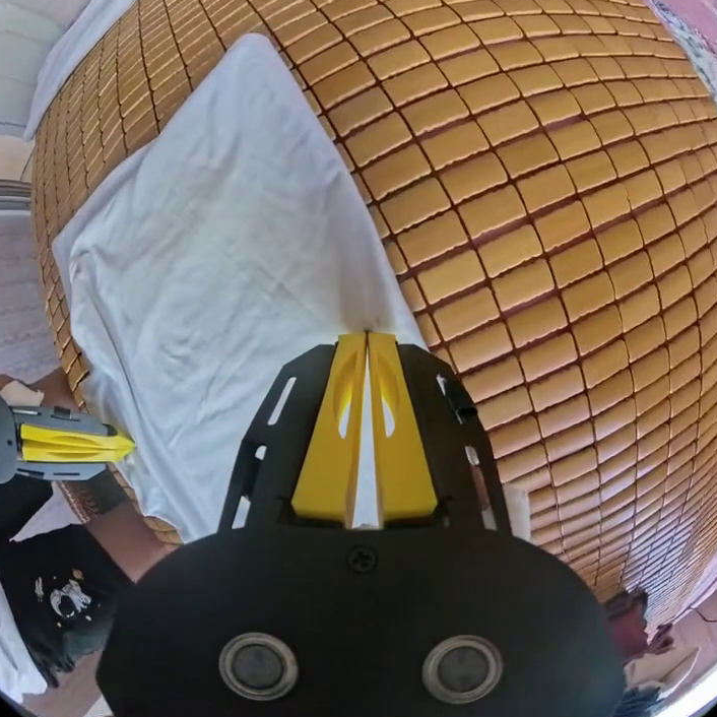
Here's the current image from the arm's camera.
<question>Tell me the distance from the camera to the surface at (222, 548). [centimeters]</question>
<answer>4.7</answer>
<question>Tell me the distance from the camera to the surface at (406, 522). [centimeters]</question>
<answer>6.0</answer>
<question>Tell me the distance from the camera to the surface at (487, 558). [centimeters]</question>
<answer>4.5</answer>
<question>Tell me the distance from the camera to the surface at (500, 570). [centimeters]</question>
<answer>4.3</answer>
<question>Tell me the distance from the camera to the surface at (230, 566). [centimeters]</question>
<answer>4.4</answer>
